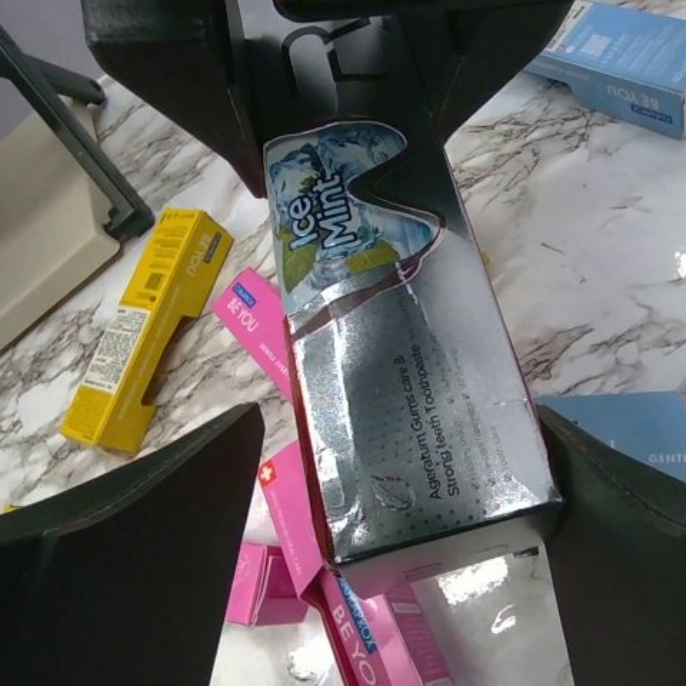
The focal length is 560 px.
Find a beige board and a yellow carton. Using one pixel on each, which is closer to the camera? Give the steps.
Beige board: pixel (27, 210), depth ≈ 47.8 cm
Yellow carton: pixel (186, 250), depth ≈ 35.3 cm
Compare the depths: 35.3 < 47.8
Closer: yellow carton
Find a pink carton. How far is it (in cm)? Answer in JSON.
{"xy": [262, 596], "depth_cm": 23.2}
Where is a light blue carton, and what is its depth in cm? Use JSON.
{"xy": [650, 70], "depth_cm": 25.6}
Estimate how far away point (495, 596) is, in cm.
22.9
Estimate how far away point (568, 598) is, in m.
0.115
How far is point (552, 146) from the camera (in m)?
0.304
